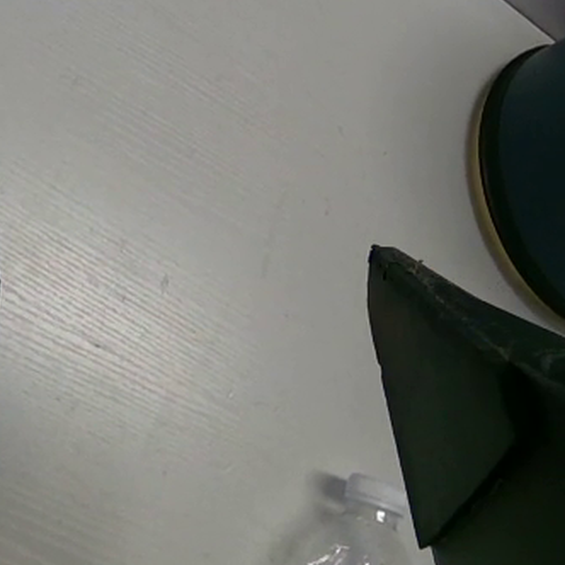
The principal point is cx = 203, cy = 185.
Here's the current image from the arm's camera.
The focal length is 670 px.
What translation, in centimetres, carries the fingertip point onto the bottle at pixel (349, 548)? Express it along the camera axes: x right, y down, z forward.
=> (8.8, 19.0, 22.7)
